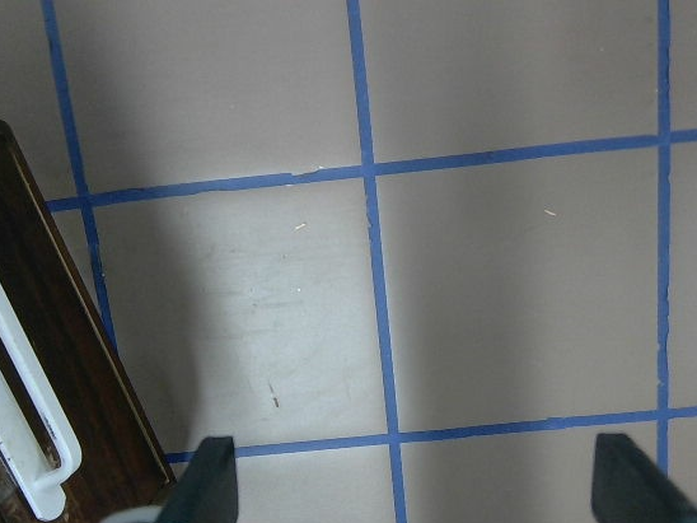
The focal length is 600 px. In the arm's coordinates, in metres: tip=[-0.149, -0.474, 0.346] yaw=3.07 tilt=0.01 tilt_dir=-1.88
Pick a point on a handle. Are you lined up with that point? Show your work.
Handle: pixel (40, 482)
Where the gripper would land: (393, 270)
Error right in the picture: about -0.220 m
Error up in the picture: about -0.103 m
Picture right, in the arm's axes = (cos(yaw), sin(yaw)) = (cos(3.07), sin(3.07)) = (-0.997, 0.072)
Picture up, in the arm's axes = (-sin(yaw), cos(yaw)) = (-0.072, -0.997)
Move = error right * picture right + error up * picture up = -0.220 * (-0.997, 0.072) + (-0.103) * (-0.072, -0.997) = (0.227, 0.087) m
Goal = tip + move = (-0.149, -0.474) + (0.227, 0.087) = (0.078, -0.387) m
Length of the move = sqrt(0.227^2 + 0.087^2) = 0.243 m
Lined up (within 0.02 m)? 0.243 >= 0.02, so no
